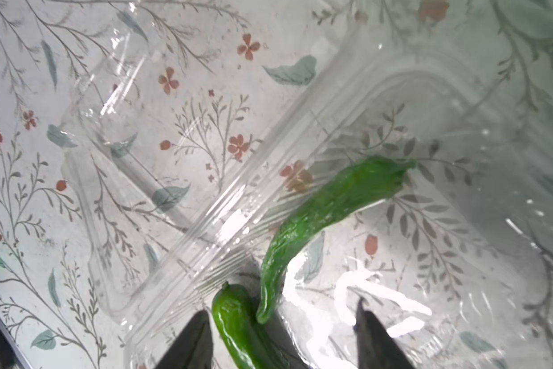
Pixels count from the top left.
Q1. left or right to line up w/ the pepper at (369,181)?
A. left
B. right
A1. B. right

Q2. How far forward is the pepper at (369,181), measured from the fingertips along where the gripper points?
A. 4.5 centimetres
B. 2.8 centimetres
C. 7.3 centimetres
D. 11.8 centimetres
A2. A. 4.5 centimetres

Q3. In the camera on the hand, the pepper at (369,181) is how much up or down from the gripper center line?
A. 2.4 centimetres down
B. 2.4 centimetres up
A3. B. 2.4 centimetres up

